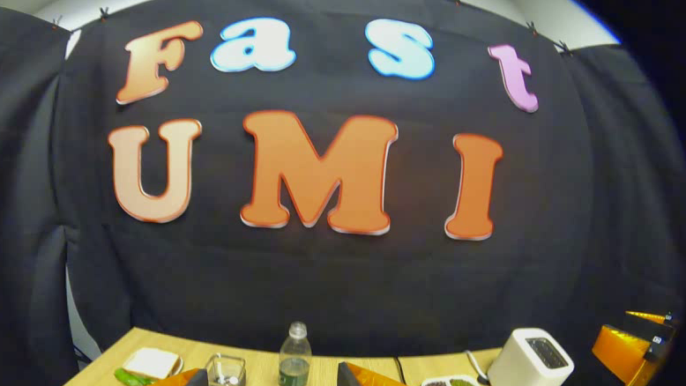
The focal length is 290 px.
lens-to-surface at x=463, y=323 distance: 66 cm
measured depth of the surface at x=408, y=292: 63 cm
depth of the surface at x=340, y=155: 59 cm
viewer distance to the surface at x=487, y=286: 65 cm
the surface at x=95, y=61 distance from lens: 53 cm
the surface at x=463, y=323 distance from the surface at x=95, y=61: 140 cm
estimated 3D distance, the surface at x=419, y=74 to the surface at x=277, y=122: 36 cm
